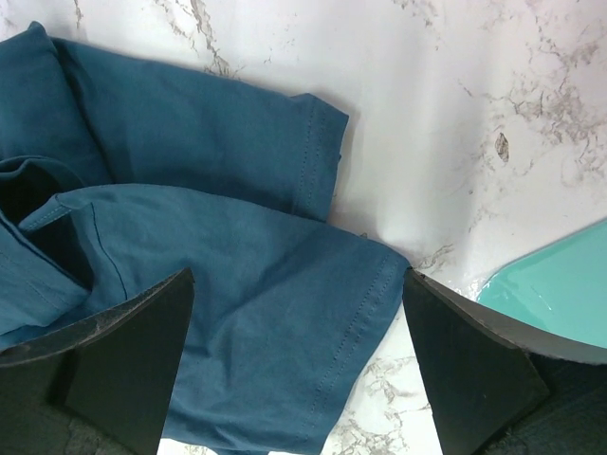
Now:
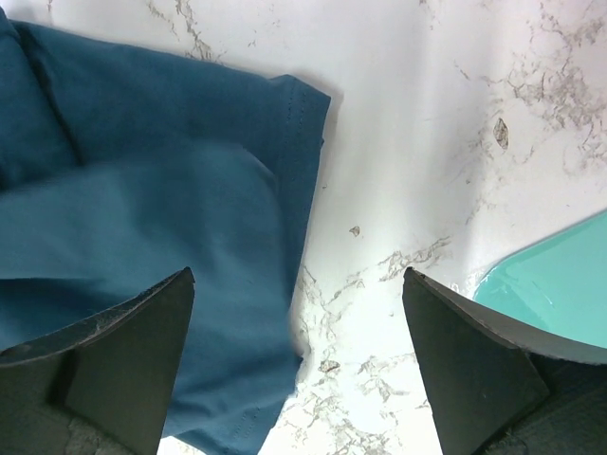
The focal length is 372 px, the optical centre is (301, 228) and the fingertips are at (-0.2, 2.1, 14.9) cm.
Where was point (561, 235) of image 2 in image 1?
[559, 244]
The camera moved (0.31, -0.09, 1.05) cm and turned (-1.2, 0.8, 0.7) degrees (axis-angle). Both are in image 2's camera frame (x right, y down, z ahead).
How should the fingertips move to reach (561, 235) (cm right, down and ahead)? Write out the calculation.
Same point in image 1: (559, 244)
Lens distortion: small, but the parallax is too slight for a reliable depth
Depth by eye ≈ 17.0 cm
Right of the camera = (x - centre x) × depth / focal length = (561 - 301) × 17.0 / 372 = 11.9 cm
Down from the camera = (y - centre y) × depth / focal length = (235 - 228) × 17.0 / 372 = 0.3 cm
Offset = (right, down, depth) - fingertips = (11.9, 0.3, 17.0) - (-0.2, 2.1, 14.9) = (12.1, -1.8, 2.1) cm
Between the fingers? no
